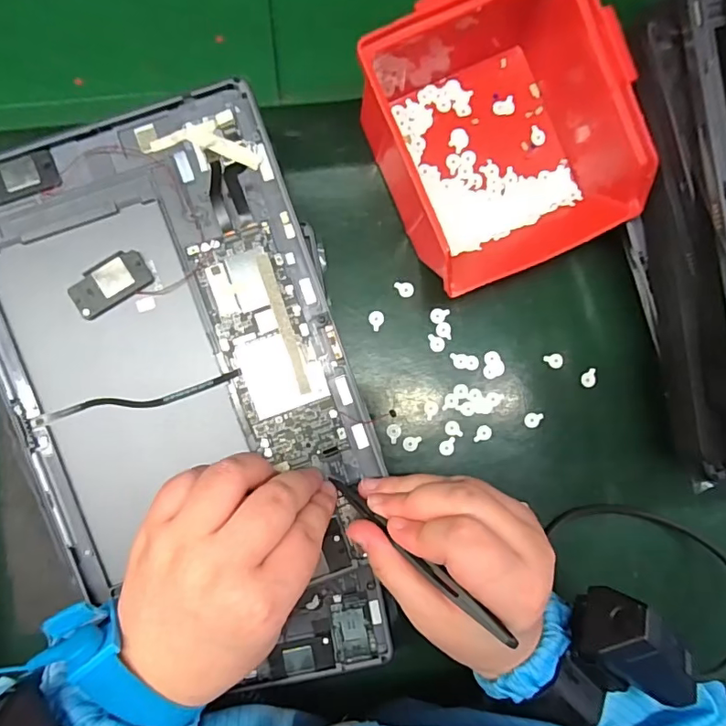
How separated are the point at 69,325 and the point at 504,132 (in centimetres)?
27.6

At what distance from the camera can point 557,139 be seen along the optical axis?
33.6 centimetres

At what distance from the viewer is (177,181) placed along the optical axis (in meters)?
0.266

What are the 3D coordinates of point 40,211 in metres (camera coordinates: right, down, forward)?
(-0.162, -0.074, 0.258)

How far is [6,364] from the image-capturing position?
24.7cm

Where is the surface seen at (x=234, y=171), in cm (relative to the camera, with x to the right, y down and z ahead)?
(-6.6, -9.6, 27.1)

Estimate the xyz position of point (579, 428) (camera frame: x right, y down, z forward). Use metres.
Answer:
(0.137, 0.043, 0.328)

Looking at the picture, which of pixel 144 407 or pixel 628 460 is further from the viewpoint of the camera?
pixel 628 460

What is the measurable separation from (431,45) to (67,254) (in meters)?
0.242

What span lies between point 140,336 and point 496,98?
0.836 feet

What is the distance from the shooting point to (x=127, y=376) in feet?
0.848

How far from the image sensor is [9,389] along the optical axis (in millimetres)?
246

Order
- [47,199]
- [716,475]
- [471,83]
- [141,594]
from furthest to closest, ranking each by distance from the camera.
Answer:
[471,83] → [716,475] → [47,199] → [141,594]

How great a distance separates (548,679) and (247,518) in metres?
0.167

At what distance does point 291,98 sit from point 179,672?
0.331m

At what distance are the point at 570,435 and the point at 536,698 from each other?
15.5cm

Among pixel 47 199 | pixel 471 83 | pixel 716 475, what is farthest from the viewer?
pixel 471 83

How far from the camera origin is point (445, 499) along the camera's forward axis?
8.77 inches

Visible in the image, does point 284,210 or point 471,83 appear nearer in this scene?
point 284,210

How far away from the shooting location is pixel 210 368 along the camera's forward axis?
0.261 metres

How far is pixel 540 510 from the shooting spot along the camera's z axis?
320 millimetres

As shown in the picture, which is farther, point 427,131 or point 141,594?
point 427,131

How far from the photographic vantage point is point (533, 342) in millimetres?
331
